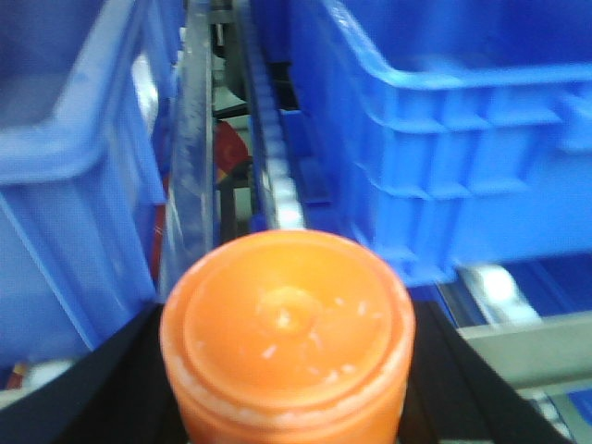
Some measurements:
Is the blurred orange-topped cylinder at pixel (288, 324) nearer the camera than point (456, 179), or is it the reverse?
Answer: the blurred orange-topped cylinder at pixel (288, 324)
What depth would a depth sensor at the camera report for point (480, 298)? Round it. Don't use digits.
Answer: thirty-five centimetres
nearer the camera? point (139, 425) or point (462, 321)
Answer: point (139, 425)
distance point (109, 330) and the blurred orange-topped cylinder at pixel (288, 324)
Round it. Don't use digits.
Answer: twenty-four centimetres
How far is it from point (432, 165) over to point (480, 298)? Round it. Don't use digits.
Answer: fourteen centimetres
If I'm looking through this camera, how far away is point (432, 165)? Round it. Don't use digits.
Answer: twenty-eight centimetres
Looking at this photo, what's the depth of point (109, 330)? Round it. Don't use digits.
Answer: twenty-nine centimetres
